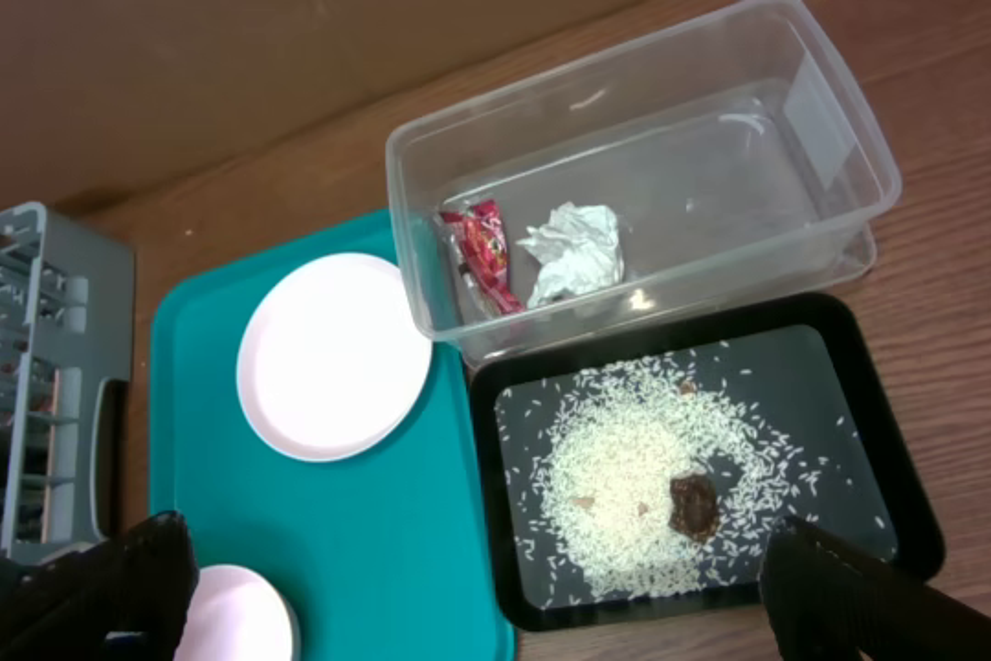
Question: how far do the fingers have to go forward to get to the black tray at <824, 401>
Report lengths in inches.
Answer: 11.1 inches.

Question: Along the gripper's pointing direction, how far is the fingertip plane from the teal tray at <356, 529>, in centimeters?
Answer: Around 29.5 centimeters forward.

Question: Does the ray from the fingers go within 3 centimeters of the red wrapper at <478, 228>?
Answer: no

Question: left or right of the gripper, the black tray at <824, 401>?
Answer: The answer is right.

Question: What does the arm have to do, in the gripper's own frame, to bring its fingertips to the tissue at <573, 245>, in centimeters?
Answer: In the end effector's own frame, reaching the tissue at <573, 245> takes a move of 7.1 centimeters right, 5.9 centimeters down and 36.5 centimeters forward.

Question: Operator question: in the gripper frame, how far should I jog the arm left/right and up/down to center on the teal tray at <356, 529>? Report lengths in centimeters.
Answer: Aligning the claw with the teal tray at <356, 529> in the gripper's own frame takes 9.7 centimeters left and 27.4 centimeters down.

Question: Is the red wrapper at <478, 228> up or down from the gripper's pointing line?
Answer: Move down.

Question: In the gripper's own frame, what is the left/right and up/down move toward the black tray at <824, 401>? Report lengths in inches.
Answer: It's 9.5 inches right and 5.7 inches down in the gripper's frame.

